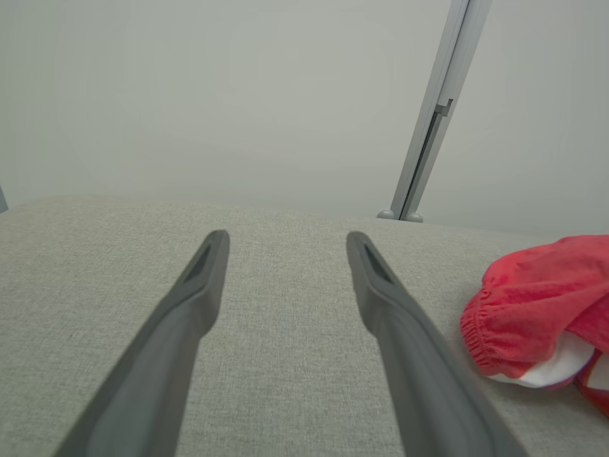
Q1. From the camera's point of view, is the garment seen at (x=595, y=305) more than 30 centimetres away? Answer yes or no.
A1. no

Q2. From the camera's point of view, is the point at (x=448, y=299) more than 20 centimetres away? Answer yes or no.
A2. yes

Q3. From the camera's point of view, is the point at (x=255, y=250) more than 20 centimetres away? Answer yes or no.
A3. yes

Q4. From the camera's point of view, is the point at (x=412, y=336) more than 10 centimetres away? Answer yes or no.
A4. no

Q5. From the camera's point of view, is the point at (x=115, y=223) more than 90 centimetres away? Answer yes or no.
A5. no

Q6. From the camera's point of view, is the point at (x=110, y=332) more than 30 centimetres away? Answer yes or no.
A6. no

